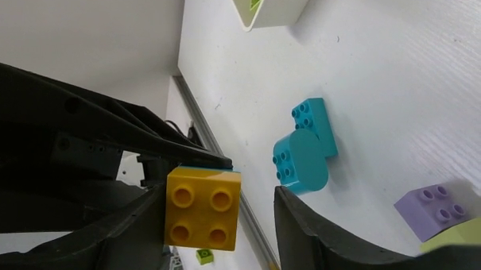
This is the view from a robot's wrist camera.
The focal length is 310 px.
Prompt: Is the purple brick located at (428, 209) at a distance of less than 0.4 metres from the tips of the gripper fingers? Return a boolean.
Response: true

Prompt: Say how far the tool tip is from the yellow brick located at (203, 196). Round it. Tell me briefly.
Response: Estimated at 0.02 metres.

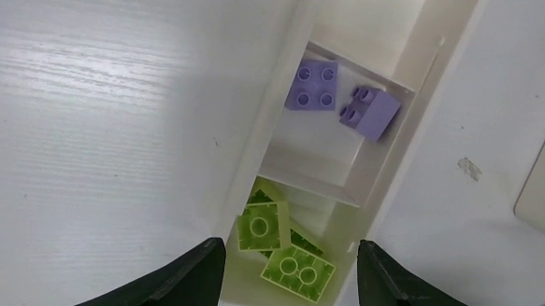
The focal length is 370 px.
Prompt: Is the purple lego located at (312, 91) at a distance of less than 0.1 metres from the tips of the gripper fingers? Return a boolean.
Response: false

